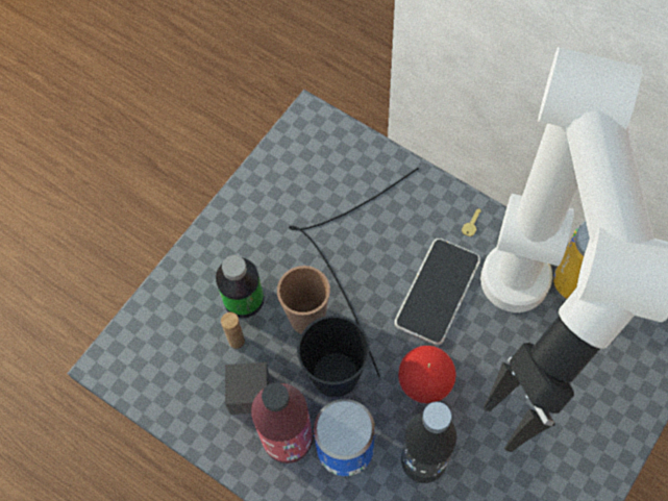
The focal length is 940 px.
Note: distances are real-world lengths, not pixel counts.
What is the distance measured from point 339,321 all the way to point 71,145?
46.76 inches

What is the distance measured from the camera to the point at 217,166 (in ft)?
7.038

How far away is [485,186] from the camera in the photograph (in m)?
1.974

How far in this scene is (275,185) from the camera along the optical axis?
140.4 cm

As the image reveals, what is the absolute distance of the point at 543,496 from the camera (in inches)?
47.56

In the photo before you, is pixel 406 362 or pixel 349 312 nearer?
pixel 406 362

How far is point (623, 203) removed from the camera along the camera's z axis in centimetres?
84.7

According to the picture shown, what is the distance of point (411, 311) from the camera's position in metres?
1.308

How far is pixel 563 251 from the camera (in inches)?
44.89

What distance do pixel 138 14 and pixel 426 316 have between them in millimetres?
1362

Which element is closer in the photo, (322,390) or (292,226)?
(322,390)

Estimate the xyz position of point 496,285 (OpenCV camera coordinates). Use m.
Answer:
(0.224, 0.049, 1.292)

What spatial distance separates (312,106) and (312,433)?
0.515 metres

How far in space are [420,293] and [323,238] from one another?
164 millimetres

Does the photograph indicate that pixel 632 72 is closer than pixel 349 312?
Yes

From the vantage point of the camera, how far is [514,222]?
45.03 inches

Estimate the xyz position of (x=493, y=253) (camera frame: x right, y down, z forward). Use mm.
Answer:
(223, 4, 1312)
